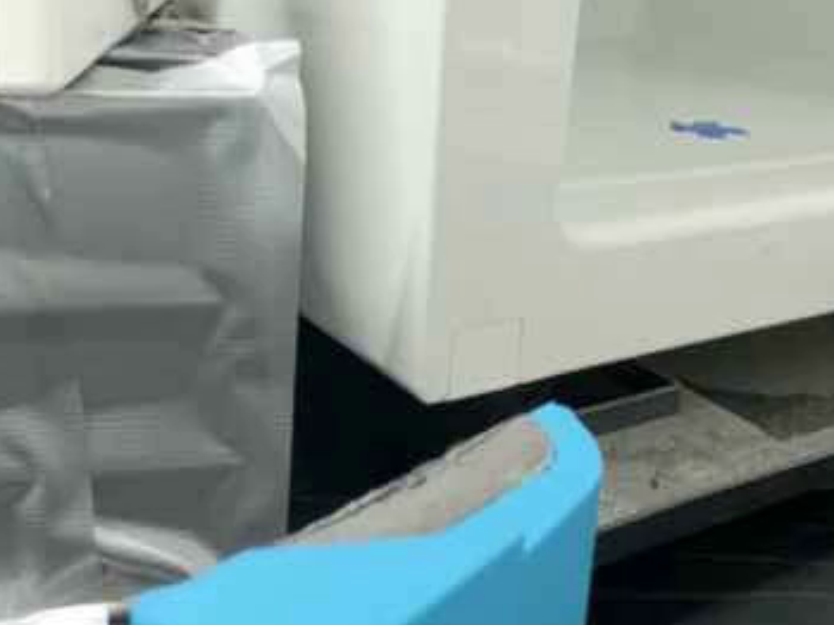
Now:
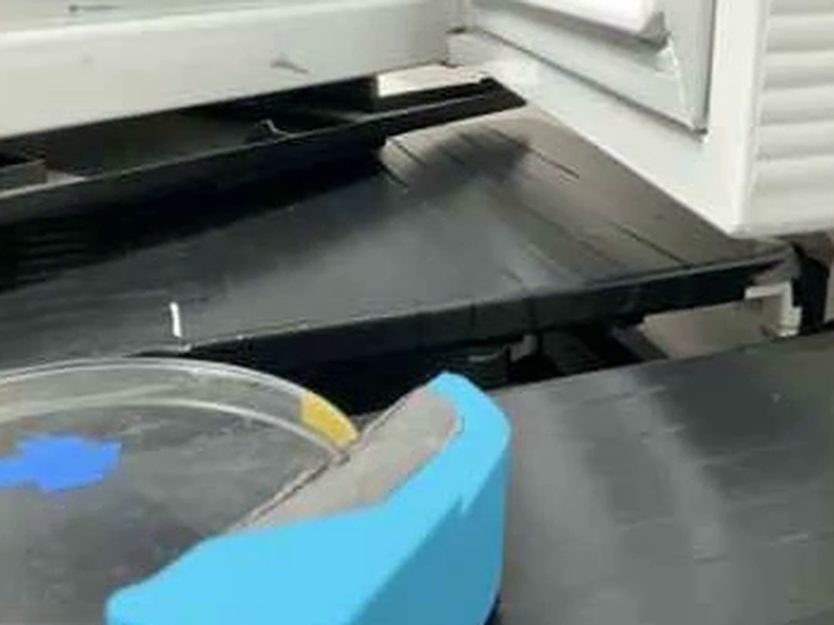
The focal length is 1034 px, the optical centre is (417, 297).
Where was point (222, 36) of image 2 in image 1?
out of view
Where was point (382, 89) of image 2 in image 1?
out of view
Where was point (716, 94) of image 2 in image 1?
out of view
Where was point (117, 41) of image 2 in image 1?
[809, 224]
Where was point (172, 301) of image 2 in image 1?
out of view
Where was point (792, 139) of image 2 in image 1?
out of view
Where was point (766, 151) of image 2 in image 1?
out of view
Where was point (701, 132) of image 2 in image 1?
out of view
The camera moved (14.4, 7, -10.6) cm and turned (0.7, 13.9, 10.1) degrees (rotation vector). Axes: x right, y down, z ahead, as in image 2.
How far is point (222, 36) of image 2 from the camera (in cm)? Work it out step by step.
In image 1: out of view, so can't triangulate
Depth ≈ 43.2 cm
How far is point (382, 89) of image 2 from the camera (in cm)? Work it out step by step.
In image 1: out of view, so can't triangulate
Depth ≈ 52.3 cm
